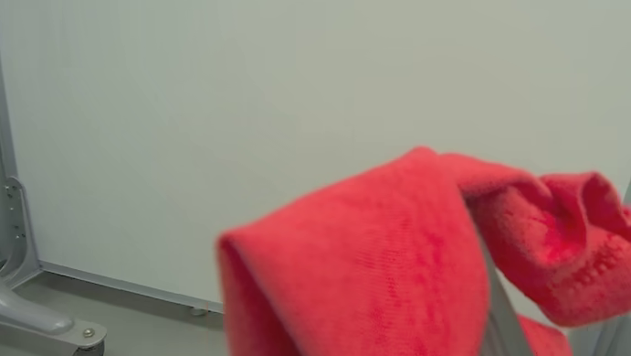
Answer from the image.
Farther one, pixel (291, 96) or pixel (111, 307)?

pixel (111, 307)

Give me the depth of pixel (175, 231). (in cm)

83.6

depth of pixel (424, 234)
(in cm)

7.1

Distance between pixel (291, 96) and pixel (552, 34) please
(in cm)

37.0

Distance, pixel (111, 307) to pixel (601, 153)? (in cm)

94.4

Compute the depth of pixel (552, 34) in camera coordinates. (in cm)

52.4

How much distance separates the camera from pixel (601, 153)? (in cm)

54.5

